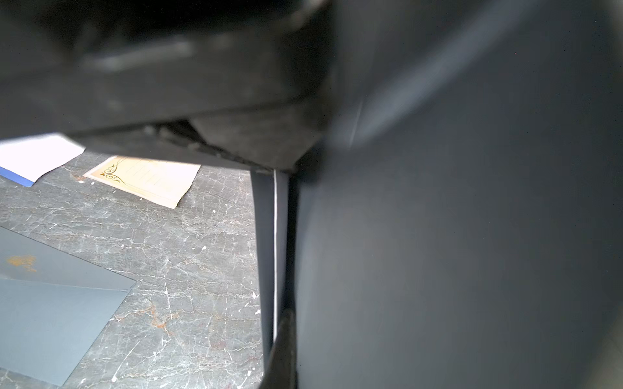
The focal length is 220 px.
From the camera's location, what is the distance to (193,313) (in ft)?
1.018

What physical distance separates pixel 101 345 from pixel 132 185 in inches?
8.29

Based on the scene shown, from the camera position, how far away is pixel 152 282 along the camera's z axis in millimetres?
311

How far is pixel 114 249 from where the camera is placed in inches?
12.36

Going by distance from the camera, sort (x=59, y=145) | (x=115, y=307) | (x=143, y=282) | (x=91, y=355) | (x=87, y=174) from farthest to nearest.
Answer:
(x=59, y=145), (x=87, y=174), (x=143, y=282), (x=115, y=307), (x=91, y=355)

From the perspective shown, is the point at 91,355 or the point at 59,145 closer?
the point at 91,355

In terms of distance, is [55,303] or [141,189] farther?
[141,189]

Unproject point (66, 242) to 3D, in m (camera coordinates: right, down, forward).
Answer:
(-0.319, 0.060, 0.296)

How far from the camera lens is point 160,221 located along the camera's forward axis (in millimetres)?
361

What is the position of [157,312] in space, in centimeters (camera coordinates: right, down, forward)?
(-19.2, 14.8, 29.5)

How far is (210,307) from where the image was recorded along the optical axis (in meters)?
0.323

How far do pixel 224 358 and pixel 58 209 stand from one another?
30.9 centimetres

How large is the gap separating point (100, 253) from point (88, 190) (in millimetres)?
105

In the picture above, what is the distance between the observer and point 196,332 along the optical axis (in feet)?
0.986

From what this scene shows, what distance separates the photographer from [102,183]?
356 millimetres

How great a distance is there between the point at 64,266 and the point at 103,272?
0.043m

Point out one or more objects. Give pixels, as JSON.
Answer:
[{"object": "grey sheet", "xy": [454, 252]}]

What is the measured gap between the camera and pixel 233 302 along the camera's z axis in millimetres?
339
